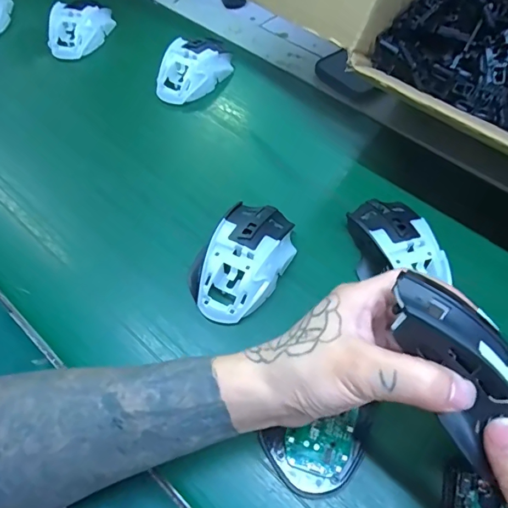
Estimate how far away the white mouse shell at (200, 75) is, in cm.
51.9
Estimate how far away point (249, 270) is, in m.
0.354
